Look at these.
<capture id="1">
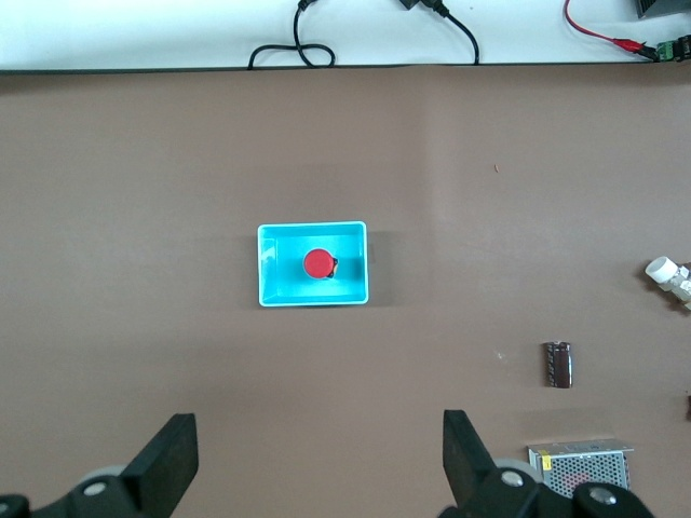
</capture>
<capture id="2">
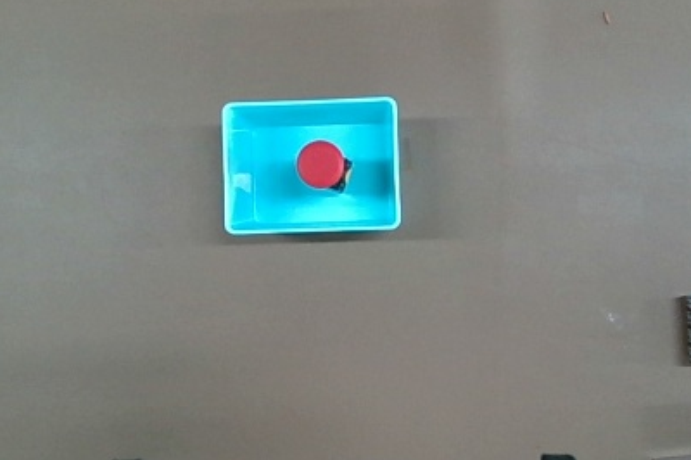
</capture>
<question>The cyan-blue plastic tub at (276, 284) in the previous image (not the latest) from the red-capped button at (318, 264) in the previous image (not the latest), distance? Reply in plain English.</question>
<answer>A straight line from the cyan-blue plastic tub at (276, 284) in the previous image (not the latest) to the red-capped button at (318, 264) in the previous image (not the latest) would be 10.6 centimetres long.</answer>
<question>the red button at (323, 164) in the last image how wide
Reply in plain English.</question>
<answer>To grasp the red button at (323, 164) in the last image, the gripper must open about 4.3 centimetres.</answer>
